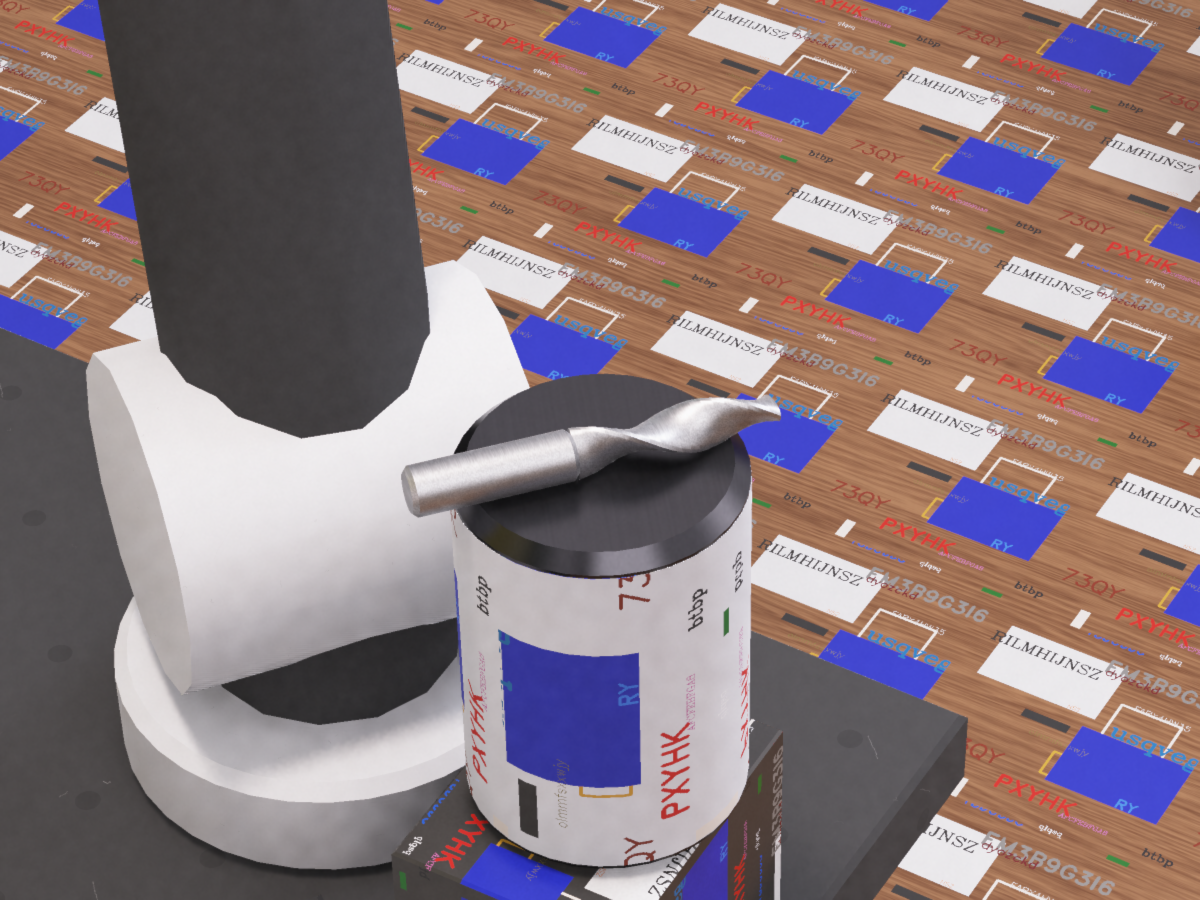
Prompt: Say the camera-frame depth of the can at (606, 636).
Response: ~90.2 cm.

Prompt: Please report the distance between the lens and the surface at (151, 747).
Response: ~105.3 cm.

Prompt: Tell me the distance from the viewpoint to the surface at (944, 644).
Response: ~216.3 cm.

